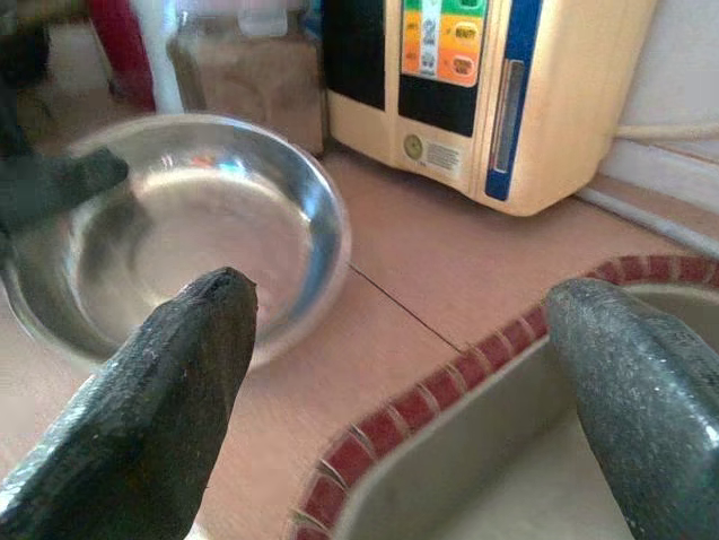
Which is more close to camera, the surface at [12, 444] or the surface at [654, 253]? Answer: The surface at [12, 444].
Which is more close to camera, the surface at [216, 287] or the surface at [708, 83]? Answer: The surface at [216, 287].
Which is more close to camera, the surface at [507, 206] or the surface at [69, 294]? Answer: The surface at [69, 294].
